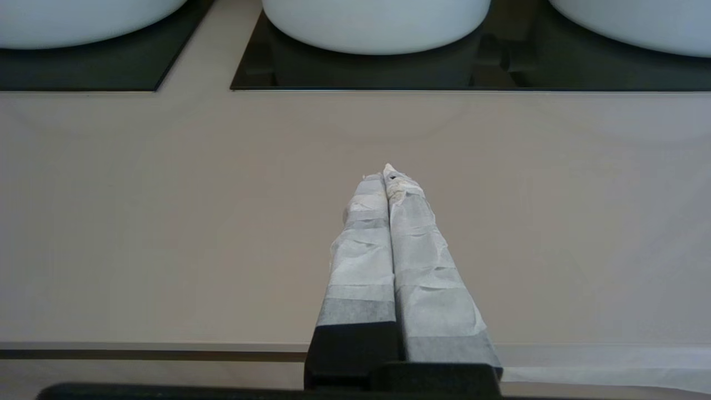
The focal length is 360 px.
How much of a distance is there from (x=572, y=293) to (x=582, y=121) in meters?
0.183

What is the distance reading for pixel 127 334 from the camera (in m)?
0.227

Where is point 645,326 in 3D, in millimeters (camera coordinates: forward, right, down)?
(220, 179, 78)

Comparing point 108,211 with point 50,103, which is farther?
point 50,103

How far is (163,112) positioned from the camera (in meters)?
0.361

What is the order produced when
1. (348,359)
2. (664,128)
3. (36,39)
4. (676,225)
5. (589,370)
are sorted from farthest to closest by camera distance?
(36,39), (664,128), (676,225), (589,370), (348,359)

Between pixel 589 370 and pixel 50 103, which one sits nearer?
pixel 589 370

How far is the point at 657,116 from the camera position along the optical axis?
33.5 cm

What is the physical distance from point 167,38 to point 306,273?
15.10 inches

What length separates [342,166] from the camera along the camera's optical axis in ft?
1.013

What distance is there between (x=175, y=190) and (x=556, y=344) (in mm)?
301

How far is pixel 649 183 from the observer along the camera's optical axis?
28.8cm

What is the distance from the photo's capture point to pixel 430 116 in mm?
344

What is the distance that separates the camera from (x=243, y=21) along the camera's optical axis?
0.469 meters

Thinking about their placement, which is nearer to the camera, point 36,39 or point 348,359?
point 348,359

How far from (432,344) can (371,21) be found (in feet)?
1.244

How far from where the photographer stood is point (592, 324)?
0.222m

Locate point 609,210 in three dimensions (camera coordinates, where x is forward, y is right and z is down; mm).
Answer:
(273, 194, 7)

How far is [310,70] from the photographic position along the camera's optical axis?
1.287 feet

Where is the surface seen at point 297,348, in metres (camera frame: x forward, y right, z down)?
(0.220, -0.037, 0.090)

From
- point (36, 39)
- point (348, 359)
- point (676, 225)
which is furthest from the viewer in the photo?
point (36, 39)

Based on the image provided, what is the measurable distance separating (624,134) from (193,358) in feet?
1.288

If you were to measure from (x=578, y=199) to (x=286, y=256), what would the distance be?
0.231 m
